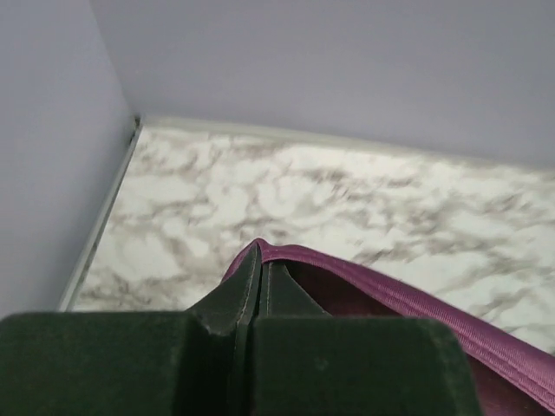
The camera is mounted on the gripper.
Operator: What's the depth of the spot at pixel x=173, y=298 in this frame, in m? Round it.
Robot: 0.52 meters.
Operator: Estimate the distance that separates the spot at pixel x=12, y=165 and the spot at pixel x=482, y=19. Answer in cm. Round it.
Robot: 68 centimeters.
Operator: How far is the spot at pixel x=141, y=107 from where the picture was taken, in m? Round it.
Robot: 0.71 meters.
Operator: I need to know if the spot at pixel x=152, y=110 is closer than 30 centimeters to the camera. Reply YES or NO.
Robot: NO.
